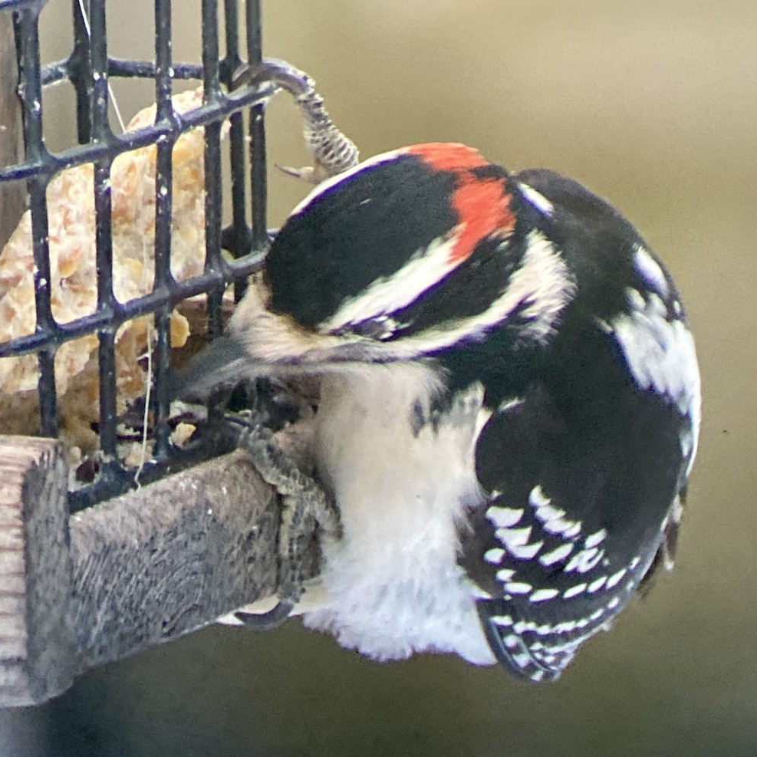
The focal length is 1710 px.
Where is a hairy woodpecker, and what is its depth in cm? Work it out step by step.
Position in the image: (475, 402)
Edges: (406, 147), (553, 678)
Span in pixels = sqrt((553 - 406)^2 + (678 - 147)^2) = 551 px
True span ≈ 8.3 cm
Depth = focal length * true span / span in pixels = 1710 * 8.3 / 551 = 25.8 cm
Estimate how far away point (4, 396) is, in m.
0.24
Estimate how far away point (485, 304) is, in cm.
23.6
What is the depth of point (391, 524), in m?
0.26
